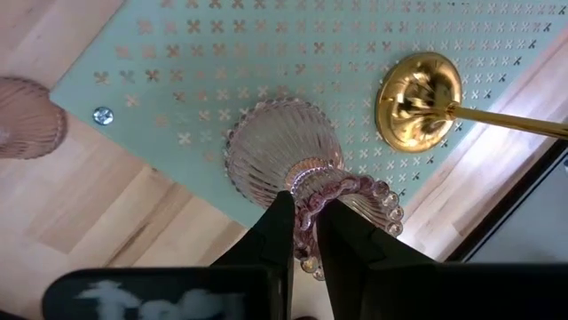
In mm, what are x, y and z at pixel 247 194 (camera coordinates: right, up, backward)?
(-18, -18, -154)

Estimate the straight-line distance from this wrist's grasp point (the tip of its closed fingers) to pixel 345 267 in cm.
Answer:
4.0

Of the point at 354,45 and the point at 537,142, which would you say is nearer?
the point at 354,45

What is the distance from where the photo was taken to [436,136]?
0.192 m

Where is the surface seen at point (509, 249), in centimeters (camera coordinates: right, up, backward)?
(39.3, -15.3, -48.9)

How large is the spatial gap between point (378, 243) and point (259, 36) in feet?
0.406

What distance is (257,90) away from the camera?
0.160 m

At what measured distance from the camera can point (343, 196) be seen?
115 mm

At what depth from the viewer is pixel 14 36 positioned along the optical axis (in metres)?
0.226

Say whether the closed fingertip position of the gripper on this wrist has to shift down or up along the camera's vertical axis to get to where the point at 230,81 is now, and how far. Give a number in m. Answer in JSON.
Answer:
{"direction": "up", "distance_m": 0.061}

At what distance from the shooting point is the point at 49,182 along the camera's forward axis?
26.5cm

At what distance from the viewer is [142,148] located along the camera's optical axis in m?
0.153

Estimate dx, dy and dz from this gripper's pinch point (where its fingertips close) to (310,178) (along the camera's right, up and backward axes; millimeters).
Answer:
(2, 11, -15)

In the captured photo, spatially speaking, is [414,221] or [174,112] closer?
[174,112]

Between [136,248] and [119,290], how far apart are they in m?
0.319

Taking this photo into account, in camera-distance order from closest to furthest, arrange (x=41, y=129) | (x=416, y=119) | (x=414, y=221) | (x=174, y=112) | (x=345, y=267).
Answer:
(x=345, y=267) → (x=174, y=112) → (x=416, y=119) → (x=41, y=129) → (x=414, y=221)

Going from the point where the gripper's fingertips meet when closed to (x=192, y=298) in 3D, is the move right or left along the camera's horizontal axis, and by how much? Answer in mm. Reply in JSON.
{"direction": "left", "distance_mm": 21}

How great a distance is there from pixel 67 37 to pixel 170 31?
0.161 m

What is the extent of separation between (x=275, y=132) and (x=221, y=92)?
38mm

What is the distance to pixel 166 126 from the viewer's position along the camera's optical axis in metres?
0.152

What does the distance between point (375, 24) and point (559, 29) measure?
164mm

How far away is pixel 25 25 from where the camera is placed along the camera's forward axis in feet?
0.740

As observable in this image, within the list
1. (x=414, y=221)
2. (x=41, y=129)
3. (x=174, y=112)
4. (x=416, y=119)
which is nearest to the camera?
(x=174, y=112)

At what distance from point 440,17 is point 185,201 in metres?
0.276

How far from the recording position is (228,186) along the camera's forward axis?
0.173 metres

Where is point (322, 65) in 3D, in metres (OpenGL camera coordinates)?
(0.024, 0.054, -0.166)
